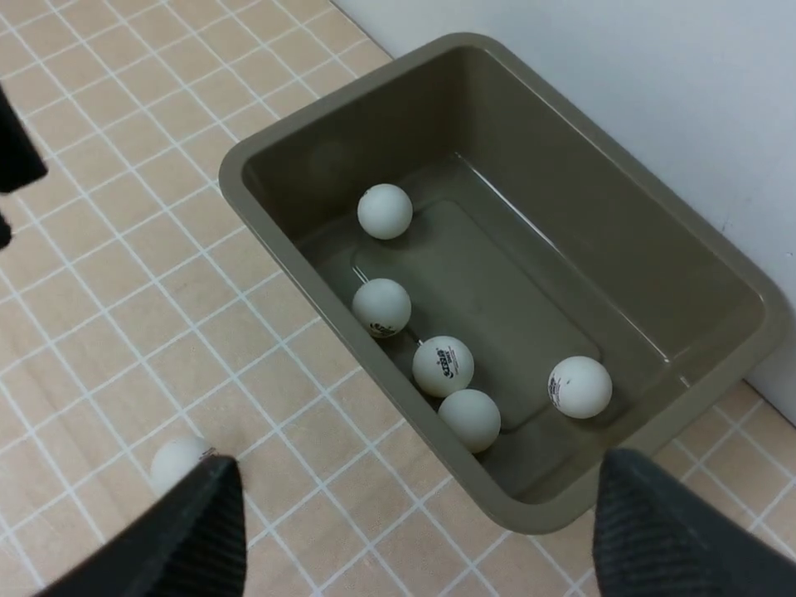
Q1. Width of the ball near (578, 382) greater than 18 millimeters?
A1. Yep.

